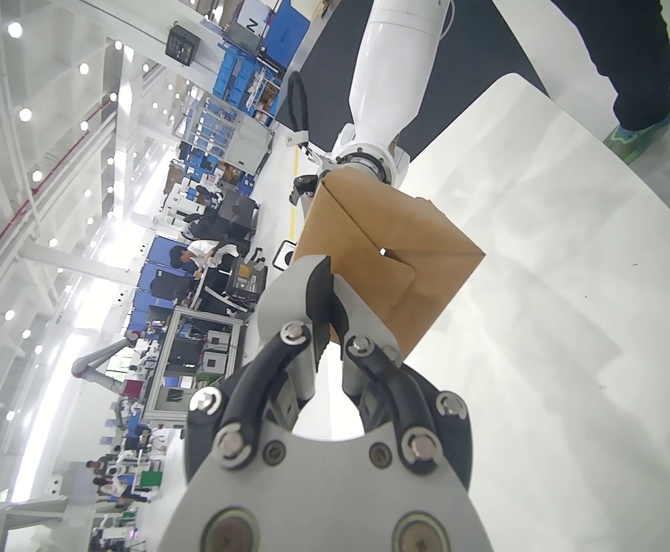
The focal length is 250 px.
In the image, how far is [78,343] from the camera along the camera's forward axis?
17.477 feet

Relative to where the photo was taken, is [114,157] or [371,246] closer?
[371,246]

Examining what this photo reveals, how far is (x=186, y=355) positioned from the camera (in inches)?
124.02

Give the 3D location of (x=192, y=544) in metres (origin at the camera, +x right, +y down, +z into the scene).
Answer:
(-0.026, 0.051, 0.044)

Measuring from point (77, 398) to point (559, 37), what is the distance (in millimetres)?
8382

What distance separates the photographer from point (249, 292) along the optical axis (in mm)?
3061

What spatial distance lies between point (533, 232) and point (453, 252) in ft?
0.877

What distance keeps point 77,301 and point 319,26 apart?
7.530 meters

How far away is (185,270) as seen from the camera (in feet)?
11.150

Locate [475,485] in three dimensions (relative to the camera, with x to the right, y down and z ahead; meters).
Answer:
(0.185, 0.257, 0.292)

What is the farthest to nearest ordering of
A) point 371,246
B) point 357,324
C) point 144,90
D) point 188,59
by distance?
point 144,90, point 188,59, point 371,246, point 357,324

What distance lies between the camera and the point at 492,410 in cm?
30.3

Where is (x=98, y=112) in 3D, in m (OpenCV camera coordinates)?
(-5.157, -3.781, 5.177)

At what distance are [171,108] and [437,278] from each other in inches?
313.03

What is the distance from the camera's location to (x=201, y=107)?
4.862 m

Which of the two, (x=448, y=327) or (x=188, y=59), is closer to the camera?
(x=448, y=327)

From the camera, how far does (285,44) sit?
4.872m

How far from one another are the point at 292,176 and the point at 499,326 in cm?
374.5

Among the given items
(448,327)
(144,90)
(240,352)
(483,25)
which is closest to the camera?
(448,327)

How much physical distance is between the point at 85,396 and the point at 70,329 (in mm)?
1560

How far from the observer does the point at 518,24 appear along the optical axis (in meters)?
1.168

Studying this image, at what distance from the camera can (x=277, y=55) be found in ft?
16.341

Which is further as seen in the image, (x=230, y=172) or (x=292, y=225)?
(x=230, y=172)
